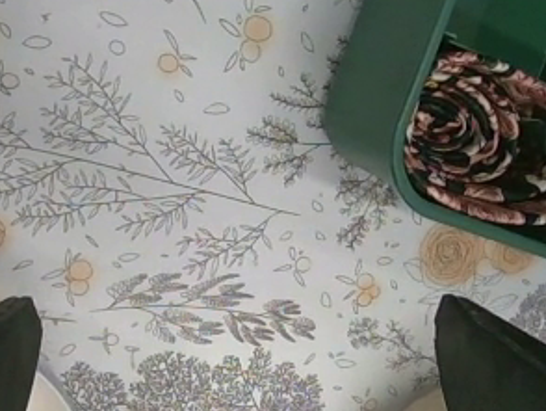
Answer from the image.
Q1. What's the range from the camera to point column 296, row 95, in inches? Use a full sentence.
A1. The distance between the lens and point column 296, row 95 is 13.1 inches.

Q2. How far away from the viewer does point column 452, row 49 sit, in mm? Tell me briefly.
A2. The depth of point column 452, row 49 is 275 millimetres.

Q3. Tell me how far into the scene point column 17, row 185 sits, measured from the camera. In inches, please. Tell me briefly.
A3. The depth of point column 17, row 185 is 11.7 inches.

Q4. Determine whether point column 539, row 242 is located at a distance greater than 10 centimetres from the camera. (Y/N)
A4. Y

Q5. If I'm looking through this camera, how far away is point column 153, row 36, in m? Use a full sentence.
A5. The distance from the camera to point column 153, row 36 is 0.303 metres.

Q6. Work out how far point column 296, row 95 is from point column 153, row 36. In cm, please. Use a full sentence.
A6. The vector from point column 296, row 95 to point column 153, row 36 has a length of 7.0 centimetres.

